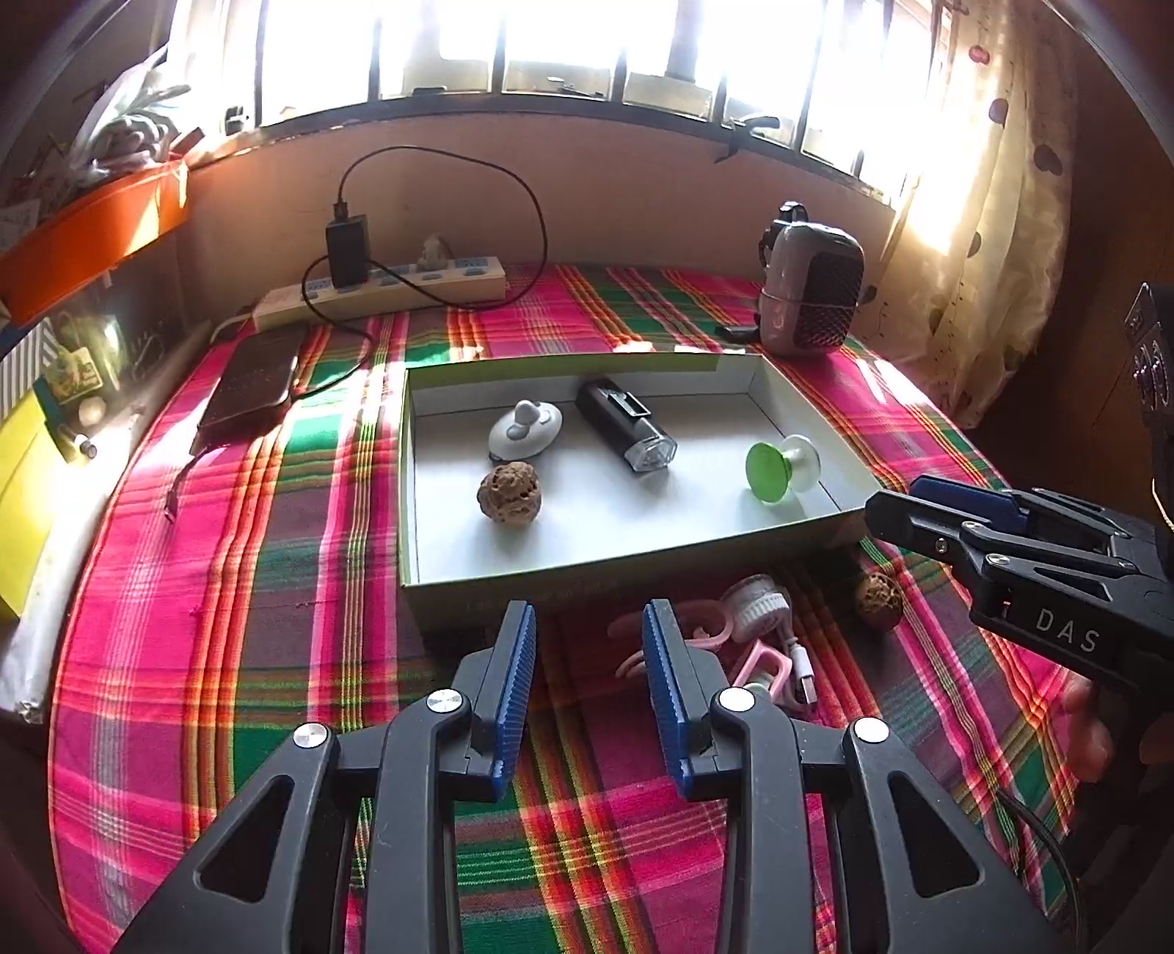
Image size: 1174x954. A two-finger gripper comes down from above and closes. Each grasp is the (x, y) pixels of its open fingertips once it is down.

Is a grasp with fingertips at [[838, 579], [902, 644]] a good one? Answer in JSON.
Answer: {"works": true}

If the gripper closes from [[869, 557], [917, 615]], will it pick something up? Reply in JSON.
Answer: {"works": false, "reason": "misses"}

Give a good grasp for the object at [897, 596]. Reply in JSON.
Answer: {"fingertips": [[848, 567], [883, 665]]}

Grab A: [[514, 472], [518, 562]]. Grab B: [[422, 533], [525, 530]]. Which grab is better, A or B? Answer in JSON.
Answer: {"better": "A", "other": "finger_hits_object"}

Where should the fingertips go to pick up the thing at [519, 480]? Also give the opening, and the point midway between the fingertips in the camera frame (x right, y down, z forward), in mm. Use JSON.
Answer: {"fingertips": [[457, 514], [563, 512]], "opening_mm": 49, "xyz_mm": [-36, 7, 208]}

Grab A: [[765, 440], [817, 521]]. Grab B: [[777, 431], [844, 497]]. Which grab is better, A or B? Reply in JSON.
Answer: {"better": "A", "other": "misses"}

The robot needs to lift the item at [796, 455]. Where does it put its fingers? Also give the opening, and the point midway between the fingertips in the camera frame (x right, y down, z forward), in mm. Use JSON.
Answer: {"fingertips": [[730, 467], [818, 500]], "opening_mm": 57, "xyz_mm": [108, -9, 243]}

